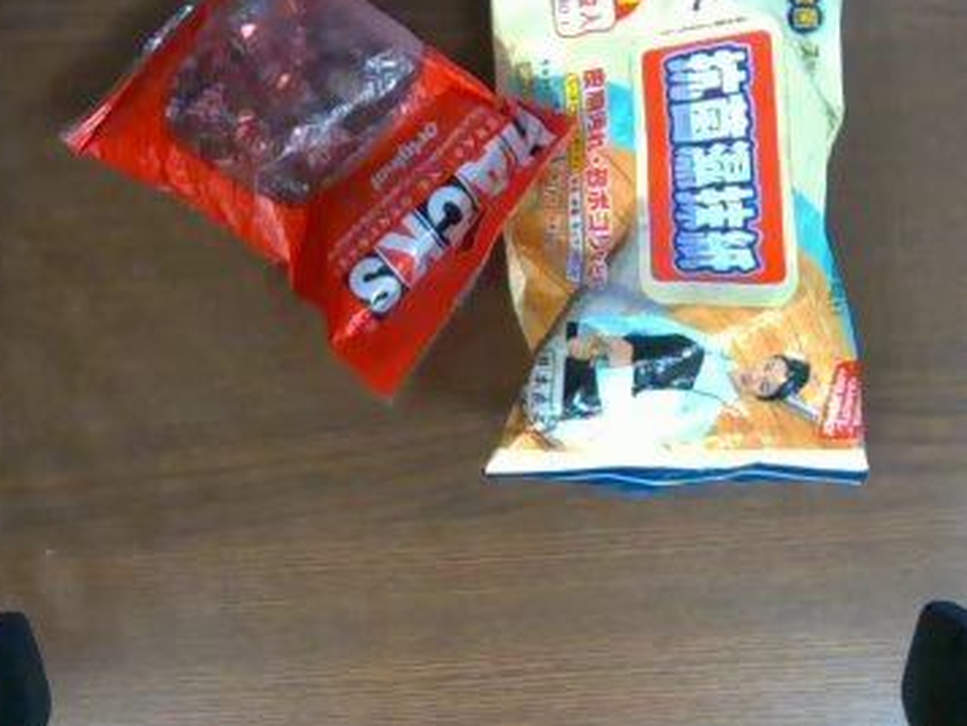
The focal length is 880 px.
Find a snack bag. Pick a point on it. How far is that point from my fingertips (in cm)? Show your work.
Where the fingertips would meet: at (470, 657), depth ≈ 9.5 cm
Snack bag: at (291, 112), depth ≈ 30.0 cm
Ahead = object depth − fingertip depth = 30.0 − 9.5 = 20.5 cm
Right of the fingertips ≈ -6.3 cm
Down from the fingertips ≈ -11.3 cm
Straight-line distance = √(ahead² + right² + down²) = √(20.5² + (-6.3)² + (-11.3)²) = 24.2 cm
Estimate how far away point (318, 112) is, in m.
0.300
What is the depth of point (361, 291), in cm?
29.6
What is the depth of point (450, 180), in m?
0.297
